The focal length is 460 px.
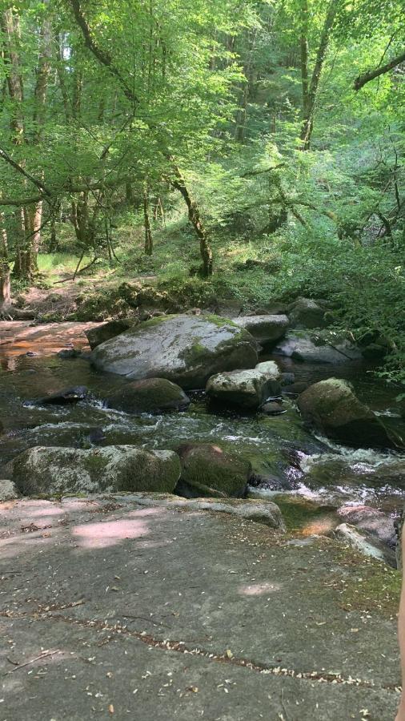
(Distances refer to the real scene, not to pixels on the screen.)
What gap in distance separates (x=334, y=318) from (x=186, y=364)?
4.28 m

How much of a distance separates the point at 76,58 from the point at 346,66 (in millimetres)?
11533

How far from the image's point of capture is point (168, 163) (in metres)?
10.9

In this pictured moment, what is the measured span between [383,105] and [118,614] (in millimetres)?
13699

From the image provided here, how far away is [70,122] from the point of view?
10.3m

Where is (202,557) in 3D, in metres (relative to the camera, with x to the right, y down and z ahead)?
(0.00, 1.34, 3.16)

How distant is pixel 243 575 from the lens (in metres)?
2.83

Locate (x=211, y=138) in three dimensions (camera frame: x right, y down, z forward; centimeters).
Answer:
(27, -657, 1377)

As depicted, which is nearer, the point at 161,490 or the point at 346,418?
the point at 161,490

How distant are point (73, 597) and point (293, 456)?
4658 millimetres

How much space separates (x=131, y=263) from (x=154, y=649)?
17956 millimetres

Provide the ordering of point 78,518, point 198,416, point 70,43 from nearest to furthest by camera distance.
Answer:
point 78,518 → point 198,416 → point 70,43

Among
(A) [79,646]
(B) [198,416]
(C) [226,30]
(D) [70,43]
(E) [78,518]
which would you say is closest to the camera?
(A) [79,646]

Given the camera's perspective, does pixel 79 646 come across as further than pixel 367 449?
No

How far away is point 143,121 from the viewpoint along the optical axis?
957 centimetres

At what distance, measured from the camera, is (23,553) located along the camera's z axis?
332 cm

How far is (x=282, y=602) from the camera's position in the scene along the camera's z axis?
2506 millimetres

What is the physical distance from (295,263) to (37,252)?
1192 cm

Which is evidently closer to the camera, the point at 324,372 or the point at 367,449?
the point at 367,449

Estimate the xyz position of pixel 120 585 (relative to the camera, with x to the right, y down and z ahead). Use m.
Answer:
(-0.49, 1.35, 2.79)

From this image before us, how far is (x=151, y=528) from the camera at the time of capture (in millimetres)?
3736

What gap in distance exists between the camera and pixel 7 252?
13.9 metres

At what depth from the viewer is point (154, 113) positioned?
9039mm
